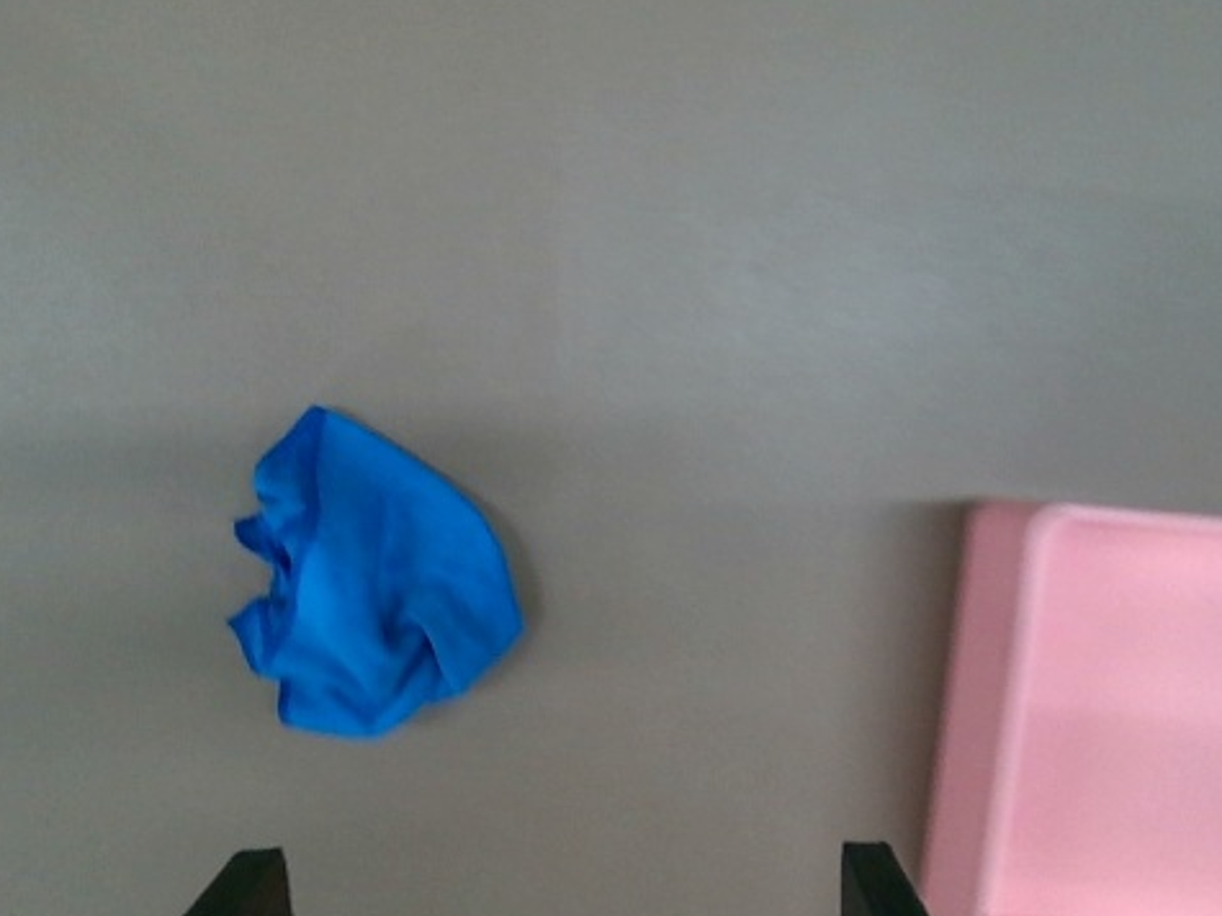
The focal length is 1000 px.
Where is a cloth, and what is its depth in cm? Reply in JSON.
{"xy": [387, 611], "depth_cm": 45.5}
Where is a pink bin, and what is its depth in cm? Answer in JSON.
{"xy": [1194, 778], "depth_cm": 50.5}
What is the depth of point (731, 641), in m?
0.501
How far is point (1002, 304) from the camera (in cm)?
47.4
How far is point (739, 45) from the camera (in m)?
0.458
